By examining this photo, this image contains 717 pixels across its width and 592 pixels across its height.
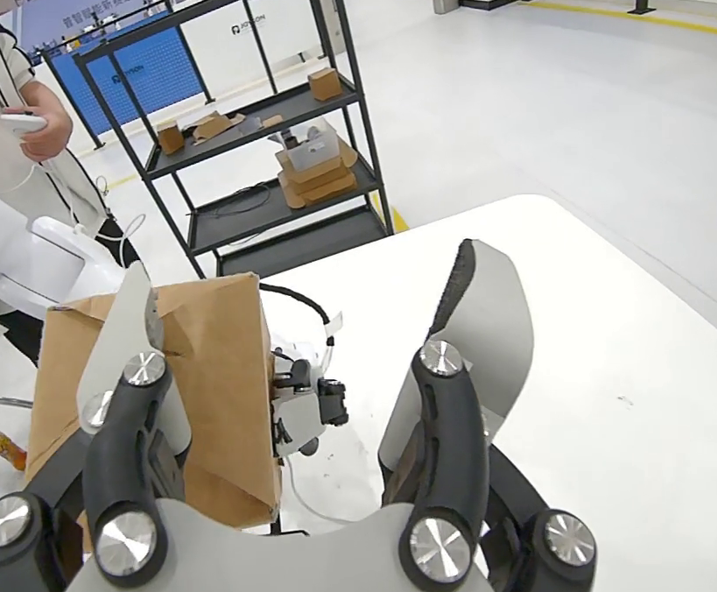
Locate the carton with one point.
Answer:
(221, 370)

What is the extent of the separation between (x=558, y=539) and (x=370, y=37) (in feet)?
16.514

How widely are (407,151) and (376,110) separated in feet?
2.398

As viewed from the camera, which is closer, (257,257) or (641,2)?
(257,257)

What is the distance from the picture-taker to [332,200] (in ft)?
4.884

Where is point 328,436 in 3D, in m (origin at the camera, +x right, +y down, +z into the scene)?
(-0.042, 0.163, 0.491)

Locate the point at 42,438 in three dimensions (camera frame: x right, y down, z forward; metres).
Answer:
(-0.108, 0.049, 0.132)

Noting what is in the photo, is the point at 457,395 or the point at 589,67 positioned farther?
the point at 589,67

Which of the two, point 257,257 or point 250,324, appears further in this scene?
point 257,257

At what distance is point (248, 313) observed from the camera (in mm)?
144

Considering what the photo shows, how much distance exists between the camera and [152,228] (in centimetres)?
250.5

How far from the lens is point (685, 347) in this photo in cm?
47.5

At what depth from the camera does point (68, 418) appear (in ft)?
0.441

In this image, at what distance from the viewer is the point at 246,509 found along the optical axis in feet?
0.432

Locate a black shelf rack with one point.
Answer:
(254, 141)

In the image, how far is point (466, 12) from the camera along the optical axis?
4110 millimetres

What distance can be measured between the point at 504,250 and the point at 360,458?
14.31 inches

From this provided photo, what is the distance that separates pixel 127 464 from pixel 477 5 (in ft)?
16.033

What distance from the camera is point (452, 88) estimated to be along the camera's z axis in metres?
2.809
